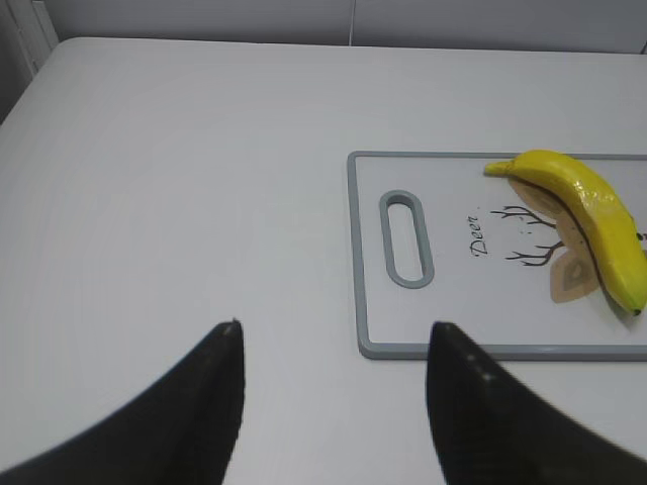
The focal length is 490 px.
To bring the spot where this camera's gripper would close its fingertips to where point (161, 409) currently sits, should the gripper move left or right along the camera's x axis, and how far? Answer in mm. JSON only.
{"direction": "left", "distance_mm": 28}

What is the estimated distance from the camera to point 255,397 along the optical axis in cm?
35.5

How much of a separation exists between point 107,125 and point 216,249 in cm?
22.6

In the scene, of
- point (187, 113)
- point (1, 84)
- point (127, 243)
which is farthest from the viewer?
point (1, 84)

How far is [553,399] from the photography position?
358mm

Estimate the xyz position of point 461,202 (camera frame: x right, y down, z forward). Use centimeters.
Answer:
(13.0, -2.4, 47.8)

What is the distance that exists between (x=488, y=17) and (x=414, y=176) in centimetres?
30.1

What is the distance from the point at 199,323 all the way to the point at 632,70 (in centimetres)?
61.7

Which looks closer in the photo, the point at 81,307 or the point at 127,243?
the point at 81,307

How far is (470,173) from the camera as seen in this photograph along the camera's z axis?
1.660 ft

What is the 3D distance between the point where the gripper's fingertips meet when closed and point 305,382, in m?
0.256

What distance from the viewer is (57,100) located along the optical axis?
0.585 metres

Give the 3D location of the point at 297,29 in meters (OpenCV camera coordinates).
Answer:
(-0.039, -0.271, 0.681)

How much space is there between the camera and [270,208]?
47.5cm

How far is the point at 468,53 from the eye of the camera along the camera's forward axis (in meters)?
0.665

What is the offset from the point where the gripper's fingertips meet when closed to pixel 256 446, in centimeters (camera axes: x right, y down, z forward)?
(-4.9, 11.3, 21.3)

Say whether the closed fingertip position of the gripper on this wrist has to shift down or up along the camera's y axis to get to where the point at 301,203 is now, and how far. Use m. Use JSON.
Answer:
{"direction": "up", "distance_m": 0.056}

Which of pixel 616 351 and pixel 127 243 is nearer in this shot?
pixel 616 351

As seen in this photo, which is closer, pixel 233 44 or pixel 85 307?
pixel 85 307

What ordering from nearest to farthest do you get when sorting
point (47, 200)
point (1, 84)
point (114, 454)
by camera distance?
point (114, 454) → point (47, 200) → point (1, 84)

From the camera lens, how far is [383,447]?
1.096 ft

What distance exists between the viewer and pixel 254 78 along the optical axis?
0.621 m

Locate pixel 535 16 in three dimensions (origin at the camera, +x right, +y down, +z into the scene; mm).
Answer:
(274, -277, 656)

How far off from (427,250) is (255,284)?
0.153m

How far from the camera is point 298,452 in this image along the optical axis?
0.331 m

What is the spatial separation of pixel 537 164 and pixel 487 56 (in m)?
0.247

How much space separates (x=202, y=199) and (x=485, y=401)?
429 millimetres
